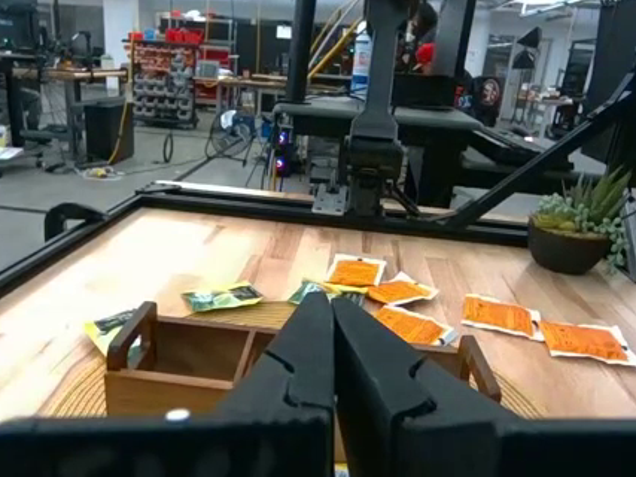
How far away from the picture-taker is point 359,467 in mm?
75

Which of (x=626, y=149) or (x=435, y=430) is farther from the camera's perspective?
(x=626, y=149)

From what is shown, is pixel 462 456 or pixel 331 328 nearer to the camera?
pixel 462 456

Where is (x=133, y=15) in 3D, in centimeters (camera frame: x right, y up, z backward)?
(-162.5, 195.8, -410.8)

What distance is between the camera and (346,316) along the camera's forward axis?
0.092 m

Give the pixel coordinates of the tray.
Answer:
(200, 362)

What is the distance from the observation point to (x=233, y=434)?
0.117ft

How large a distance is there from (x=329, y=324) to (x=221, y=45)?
436.9 cm

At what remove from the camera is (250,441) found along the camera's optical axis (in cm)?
3.6

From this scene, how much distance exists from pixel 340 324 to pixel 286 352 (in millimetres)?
16

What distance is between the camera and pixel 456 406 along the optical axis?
6.1 cm

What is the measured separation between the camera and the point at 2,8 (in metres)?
3.214

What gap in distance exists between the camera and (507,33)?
3.915 m

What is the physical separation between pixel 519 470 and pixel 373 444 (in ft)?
0.112

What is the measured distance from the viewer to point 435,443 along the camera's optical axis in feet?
0.165

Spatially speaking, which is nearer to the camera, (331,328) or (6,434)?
(6,434)

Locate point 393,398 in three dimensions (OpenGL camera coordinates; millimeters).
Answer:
(10, -21, -64)
